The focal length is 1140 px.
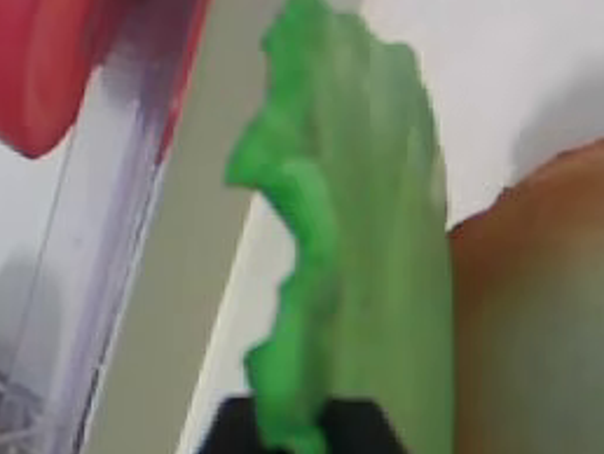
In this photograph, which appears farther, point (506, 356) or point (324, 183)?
point (506, 356)

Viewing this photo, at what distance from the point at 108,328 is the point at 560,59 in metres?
0.118

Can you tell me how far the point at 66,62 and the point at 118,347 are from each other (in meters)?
0.064

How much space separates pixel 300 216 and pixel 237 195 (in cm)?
13.1

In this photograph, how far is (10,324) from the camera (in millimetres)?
296

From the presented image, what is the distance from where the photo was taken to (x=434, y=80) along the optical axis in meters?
0.229

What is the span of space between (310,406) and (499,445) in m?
0.096

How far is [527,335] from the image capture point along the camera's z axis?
197 mm

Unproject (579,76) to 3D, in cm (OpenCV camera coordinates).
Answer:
(5.1, -2.8, 21.2)

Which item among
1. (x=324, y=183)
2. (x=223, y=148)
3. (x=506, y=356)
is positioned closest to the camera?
(x=324, y=183)

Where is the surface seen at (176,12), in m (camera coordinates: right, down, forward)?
(-0.029, -0.050, 0.265)

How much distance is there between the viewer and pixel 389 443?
0.348ft

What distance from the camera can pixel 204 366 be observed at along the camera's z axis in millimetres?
262

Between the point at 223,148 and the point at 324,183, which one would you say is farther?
the point at 223,148

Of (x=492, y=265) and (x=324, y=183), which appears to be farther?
(x=492, y=265)

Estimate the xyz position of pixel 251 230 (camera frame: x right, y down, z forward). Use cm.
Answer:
(-1.1, 0.1, 25.5)

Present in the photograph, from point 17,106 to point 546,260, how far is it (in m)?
0.097

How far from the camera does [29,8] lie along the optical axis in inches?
7.55

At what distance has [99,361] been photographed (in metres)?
0.254

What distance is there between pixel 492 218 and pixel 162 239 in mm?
76

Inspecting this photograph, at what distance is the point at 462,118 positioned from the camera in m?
0.225

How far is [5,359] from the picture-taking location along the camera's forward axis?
0.296m

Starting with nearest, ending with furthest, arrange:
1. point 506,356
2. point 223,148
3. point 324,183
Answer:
point 324,183
point 506,356
point 223,148
